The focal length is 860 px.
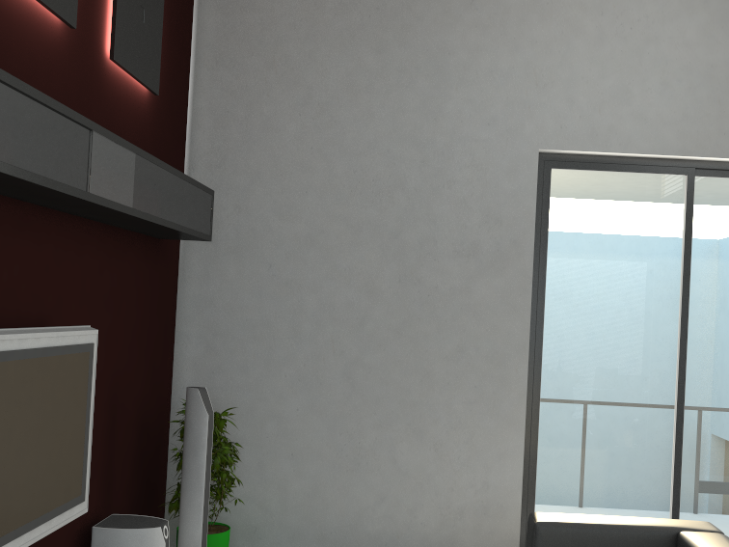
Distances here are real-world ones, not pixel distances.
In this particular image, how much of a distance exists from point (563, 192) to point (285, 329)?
6.52 feet

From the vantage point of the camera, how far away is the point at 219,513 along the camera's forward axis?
5.44 metres

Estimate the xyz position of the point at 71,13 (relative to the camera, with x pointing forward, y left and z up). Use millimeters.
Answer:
(3675, 1216, 1084)

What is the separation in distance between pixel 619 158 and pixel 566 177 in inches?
14.2

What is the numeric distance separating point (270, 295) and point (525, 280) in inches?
63.7

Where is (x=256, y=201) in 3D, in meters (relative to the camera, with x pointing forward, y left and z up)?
(5.52, 0.69, 0.46)

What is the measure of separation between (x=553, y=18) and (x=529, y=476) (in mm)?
2923

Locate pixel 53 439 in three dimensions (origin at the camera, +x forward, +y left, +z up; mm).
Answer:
(3329, 1186, -635)

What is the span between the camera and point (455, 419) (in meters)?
5.36

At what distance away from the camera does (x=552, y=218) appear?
18.0 feet

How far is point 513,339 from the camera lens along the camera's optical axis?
211 inches

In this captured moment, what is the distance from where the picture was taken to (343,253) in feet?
17.9

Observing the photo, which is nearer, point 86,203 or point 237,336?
point 86,203

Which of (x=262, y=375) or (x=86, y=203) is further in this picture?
(x=262, y=375)

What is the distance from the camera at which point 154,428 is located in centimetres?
519

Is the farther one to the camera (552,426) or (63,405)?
(552,426)

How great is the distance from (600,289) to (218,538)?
9.17 feet

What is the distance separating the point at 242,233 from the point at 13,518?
2751 mm

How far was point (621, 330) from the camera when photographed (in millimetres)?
5405

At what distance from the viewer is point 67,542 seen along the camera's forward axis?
3994 mm

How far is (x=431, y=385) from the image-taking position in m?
5.38
